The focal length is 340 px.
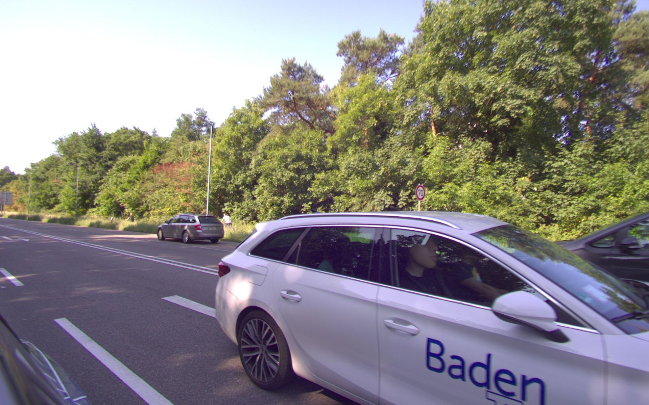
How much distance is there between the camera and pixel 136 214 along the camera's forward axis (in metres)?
39.2

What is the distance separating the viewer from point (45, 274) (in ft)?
25.6

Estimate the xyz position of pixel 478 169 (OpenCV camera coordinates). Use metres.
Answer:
(8.07, -1.57, 17.12)

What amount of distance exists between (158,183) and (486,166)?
35.9 m

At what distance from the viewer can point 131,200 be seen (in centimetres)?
3963

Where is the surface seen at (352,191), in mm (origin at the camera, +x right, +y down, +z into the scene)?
(2093, -623, 21394)

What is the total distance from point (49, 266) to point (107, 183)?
46659 millimetres

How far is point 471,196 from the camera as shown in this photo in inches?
579

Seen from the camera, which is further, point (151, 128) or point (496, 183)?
point (151, 128)

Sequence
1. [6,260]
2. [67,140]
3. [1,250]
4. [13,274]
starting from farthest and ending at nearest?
[67,140] → [1,250] → [6,260] → [13,274]

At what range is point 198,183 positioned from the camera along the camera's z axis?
31.1 meters

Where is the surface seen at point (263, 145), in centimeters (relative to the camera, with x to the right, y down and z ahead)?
(-466, -448, 2789)

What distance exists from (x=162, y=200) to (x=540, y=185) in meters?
34.4

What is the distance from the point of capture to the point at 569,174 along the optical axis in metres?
16.0

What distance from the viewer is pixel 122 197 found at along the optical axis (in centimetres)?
3905

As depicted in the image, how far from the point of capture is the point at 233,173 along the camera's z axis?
29435mm

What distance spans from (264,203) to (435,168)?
1359cm

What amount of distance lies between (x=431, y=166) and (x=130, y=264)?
12.8 meters

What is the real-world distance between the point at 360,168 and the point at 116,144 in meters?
51.9

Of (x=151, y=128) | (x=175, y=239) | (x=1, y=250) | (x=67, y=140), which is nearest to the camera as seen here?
(x=1, y=250)

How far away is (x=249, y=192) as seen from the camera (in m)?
28.6

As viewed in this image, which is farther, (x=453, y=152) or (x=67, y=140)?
(x=67, y=140)

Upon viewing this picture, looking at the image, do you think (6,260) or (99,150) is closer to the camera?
(6,260)
